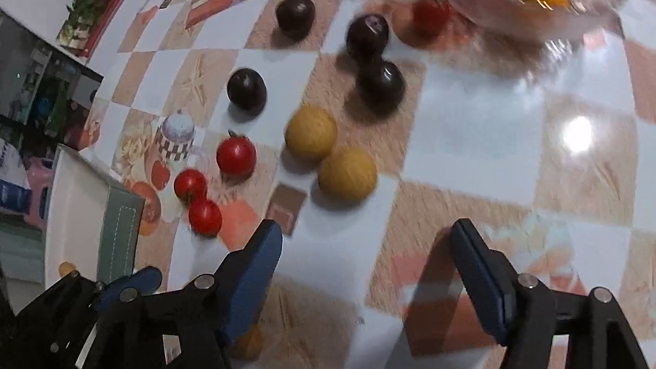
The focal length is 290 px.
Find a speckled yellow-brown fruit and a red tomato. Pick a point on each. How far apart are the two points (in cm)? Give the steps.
Speckled yellow-brown fruit: at (347, 176), depth ≈ 12.1 cm
Red tomato: at (189, 186), depth ≈ 14.4 cm
Gap in the image plane ≈ 9.5 cm
Depth gap = 14.4 - 12.1 = 2.3 cm
Distance = √(gap in the image plane² + depth gap²) = √(9.5² + 2.3²) = 9.8 cm
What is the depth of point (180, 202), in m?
0.163
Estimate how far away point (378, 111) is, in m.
0.143
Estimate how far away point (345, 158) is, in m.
0.122
